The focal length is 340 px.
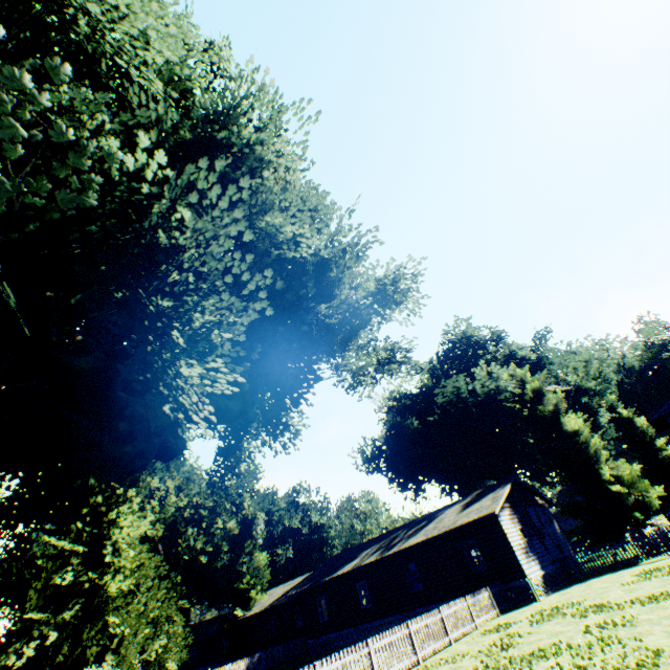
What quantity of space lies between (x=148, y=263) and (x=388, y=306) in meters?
20.2

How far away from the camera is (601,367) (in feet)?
116

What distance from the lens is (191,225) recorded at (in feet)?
44.4

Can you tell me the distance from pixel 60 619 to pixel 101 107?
15258mm

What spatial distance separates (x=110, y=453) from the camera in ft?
52.6

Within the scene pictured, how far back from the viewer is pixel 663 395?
67.2m

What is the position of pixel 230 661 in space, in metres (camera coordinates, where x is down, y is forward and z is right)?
(39.00, 40.06, -12.46)

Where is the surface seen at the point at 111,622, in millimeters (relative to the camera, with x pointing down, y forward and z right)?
(8136, 9484, -6328)

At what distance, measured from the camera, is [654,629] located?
332 inches

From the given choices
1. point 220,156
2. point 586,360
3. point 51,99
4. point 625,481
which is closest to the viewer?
point 51,99

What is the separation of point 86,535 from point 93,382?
7.81 m

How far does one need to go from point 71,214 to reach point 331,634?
3299 centimetres

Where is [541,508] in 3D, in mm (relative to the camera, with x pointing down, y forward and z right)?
(13697, 26484, 16346)

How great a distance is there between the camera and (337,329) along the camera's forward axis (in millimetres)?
29656

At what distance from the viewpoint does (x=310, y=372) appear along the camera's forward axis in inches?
877

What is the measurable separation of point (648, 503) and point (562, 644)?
19413 mm

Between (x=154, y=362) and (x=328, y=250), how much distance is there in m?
15.3

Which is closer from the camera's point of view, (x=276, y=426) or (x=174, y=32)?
(x=174, y=32)

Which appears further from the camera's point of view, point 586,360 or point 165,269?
point 586,360

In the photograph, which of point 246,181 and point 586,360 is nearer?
point 246,181

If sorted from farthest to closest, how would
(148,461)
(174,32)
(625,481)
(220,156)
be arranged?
(625,481) → (220,156) → (148,461) → (174,32)

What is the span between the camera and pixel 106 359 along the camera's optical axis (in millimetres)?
14289

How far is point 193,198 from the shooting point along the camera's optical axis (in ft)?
44.2
